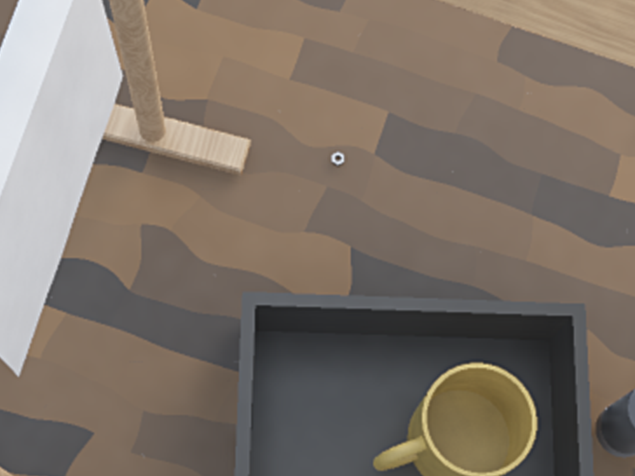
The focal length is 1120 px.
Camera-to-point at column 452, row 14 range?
1010 mm.
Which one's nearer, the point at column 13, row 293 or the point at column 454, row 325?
The point at column 13, row 293.
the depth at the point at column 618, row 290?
929 mm.
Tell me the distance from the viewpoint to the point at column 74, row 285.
905 mm.
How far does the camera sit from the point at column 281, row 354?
891 mm.
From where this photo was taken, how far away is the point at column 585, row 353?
830 mm.
